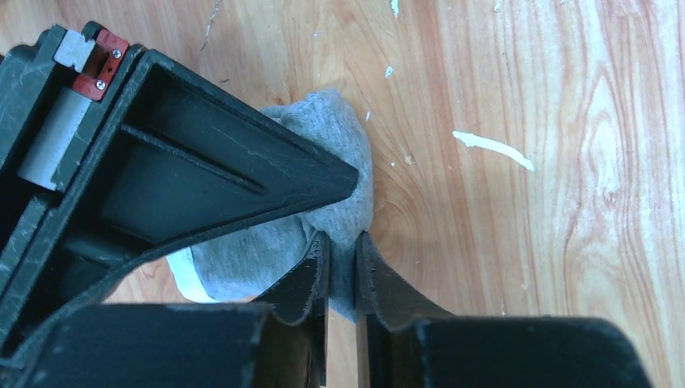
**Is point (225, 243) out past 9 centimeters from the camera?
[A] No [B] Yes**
B

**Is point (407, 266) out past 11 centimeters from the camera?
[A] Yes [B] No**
A

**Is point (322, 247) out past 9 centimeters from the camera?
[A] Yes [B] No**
A

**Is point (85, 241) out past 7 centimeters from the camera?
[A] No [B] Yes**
B

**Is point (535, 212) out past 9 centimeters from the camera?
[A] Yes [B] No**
A

